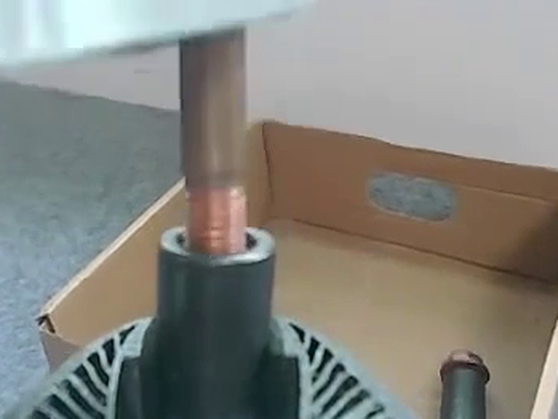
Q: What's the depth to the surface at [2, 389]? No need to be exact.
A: approx. 36 cm
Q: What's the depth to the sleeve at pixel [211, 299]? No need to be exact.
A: approx. 11 cm
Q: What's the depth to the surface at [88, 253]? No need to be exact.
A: approx. 45 cm
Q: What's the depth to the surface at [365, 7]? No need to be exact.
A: approx. 45 cm
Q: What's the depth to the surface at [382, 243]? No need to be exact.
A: approx. 41 cm
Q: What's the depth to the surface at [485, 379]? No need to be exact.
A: approx. 30 cm
